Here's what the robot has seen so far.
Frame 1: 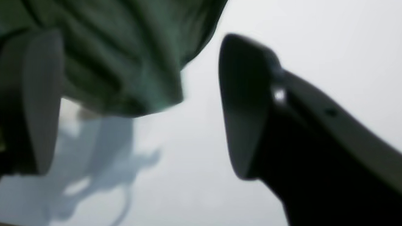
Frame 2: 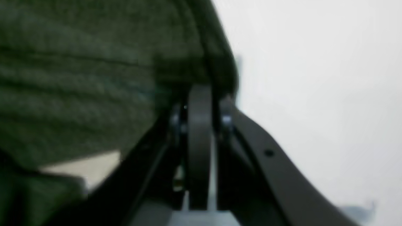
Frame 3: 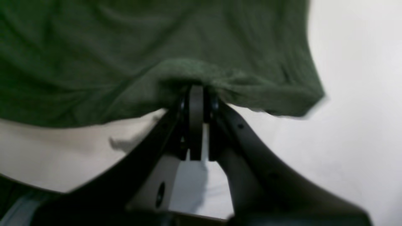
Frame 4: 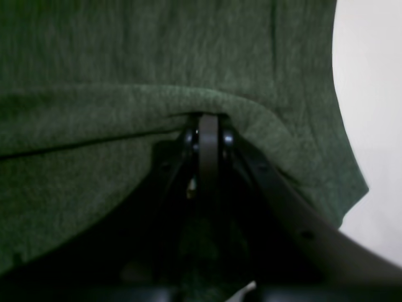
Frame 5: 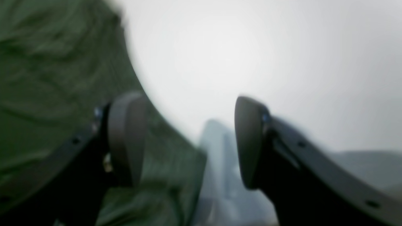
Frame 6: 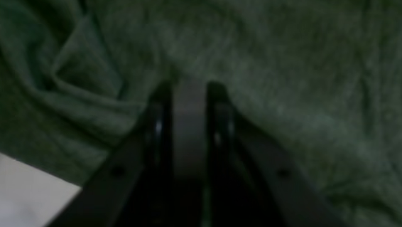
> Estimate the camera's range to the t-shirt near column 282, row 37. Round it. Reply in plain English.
It's roughly 0.15 metres from the lens.
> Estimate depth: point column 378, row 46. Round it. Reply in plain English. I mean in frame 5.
Approximately 0.13 metres.
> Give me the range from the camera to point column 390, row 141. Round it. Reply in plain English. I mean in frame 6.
Close to 0.14 metres.
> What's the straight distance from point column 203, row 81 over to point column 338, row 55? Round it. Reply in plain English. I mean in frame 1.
Estimated: 0.11 metres.
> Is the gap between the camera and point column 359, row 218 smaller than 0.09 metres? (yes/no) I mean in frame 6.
no
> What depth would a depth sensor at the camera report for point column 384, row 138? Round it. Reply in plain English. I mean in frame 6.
I'd say 0.15 metres.
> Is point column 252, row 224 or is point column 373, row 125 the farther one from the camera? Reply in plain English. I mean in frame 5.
I think point column 252, row 224.
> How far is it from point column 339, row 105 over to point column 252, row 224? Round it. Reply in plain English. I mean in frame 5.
They're about 0.11 metres apart.
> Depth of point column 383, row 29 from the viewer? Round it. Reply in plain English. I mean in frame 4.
Around 0.11 metres.
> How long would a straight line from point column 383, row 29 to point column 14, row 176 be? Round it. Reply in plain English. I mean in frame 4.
Best guess: 0.19 metres.
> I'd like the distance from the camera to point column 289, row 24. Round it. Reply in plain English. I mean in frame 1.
0.24 metres.
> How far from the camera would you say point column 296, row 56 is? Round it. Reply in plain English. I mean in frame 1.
Estimated at 0.26 metres.
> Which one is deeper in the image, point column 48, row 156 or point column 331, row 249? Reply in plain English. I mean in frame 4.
I'd go with point column 48, row 156.
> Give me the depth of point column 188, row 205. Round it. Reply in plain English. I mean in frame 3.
Point column 188, row 205 sits about 0.25 metres away.
